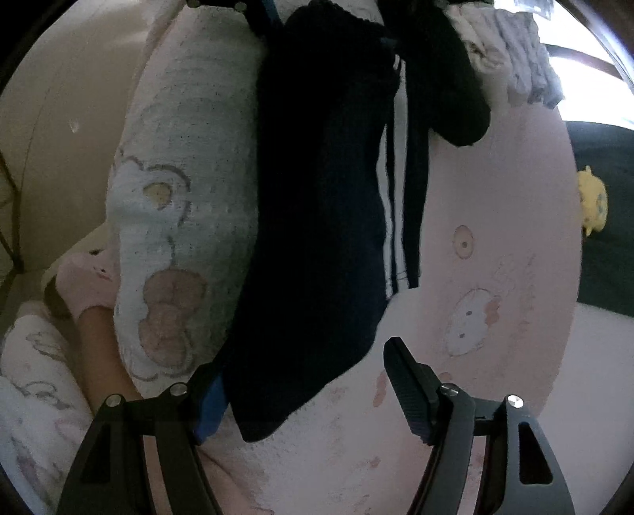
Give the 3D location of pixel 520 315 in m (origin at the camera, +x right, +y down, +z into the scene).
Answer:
(0.512, 0.101, 0.446)

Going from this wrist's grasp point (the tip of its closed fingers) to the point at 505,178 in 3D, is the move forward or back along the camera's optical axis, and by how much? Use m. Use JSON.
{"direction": "forward", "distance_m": 0.258}

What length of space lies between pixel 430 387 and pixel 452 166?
1.449ft

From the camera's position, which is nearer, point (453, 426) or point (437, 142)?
point (453, 426)

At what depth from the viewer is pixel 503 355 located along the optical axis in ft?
1.553

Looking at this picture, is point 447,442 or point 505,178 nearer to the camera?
point 447,442

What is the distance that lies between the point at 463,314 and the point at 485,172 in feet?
1.014

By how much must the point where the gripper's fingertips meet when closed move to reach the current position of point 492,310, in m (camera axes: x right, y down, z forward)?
(0.407, 0.047, 0.324)

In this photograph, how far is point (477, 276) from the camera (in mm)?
437

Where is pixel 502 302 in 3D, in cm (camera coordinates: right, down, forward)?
(43.4, 6.6, 44.7)

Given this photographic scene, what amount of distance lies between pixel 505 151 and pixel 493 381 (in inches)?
22.74

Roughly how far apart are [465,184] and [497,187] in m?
0.099

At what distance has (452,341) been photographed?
481mm

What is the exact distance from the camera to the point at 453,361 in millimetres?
492

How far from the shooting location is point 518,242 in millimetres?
412

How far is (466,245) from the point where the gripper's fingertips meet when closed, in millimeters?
431

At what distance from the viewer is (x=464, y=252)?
1.399 feet

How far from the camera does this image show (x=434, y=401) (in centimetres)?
6.9

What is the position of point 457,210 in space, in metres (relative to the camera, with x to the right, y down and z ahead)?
(0.271, -0.121, 0.400)

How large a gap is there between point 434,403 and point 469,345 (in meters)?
0.536

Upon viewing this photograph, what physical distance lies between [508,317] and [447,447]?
0.596 m

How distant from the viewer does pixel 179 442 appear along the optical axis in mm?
50

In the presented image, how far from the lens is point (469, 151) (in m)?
0.384
